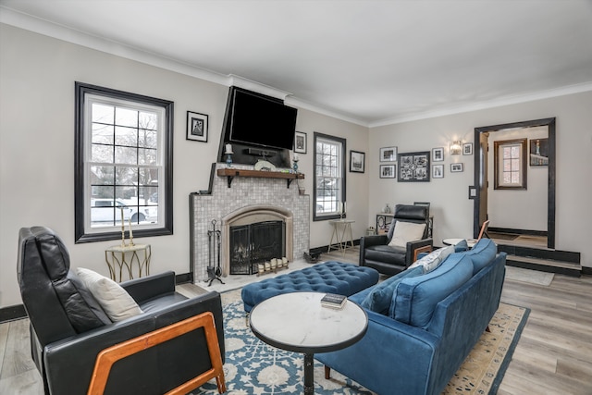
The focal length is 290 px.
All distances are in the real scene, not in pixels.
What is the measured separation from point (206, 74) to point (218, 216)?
1959 millimetres

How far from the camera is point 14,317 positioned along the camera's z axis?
2801 millimetres

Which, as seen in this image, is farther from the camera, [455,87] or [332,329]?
[455,87]

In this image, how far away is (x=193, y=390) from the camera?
72.7 inches

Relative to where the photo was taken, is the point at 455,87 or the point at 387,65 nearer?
the point at 387,65

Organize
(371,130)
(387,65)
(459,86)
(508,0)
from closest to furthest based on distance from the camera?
(508,0)
(387,65)
(459,86)
(371,130)

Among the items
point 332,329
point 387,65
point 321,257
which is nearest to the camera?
point 332,329

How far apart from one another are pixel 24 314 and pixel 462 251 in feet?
13.6

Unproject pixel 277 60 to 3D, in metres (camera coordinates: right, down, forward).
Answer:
(-0.24, -1.71, 3.68)

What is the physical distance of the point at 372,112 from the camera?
19.8 ft

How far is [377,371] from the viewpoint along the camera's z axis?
63.1 inches

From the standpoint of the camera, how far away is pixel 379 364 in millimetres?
1588

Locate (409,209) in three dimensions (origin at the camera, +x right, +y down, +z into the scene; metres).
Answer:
(1.86, 0.20, 4.84)

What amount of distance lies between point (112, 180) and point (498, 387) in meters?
4.00

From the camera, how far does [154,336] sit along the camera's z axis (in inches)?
59.4

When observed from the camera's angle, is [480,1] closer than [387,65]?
Yes

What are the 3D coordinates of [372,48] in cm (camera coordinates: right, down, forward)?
(87, -169, 335)

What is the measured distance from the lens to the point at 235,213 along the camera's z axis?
4.29 meters

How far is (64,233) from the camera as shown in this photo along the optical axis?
3039 mm

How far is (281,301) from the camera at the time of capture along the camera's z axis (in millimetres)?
1789

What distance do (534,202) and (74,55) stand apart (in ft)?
28.2

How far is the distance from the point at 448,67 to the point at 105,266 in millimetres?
4820

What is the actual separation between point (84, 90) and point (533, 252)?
6.73 meters
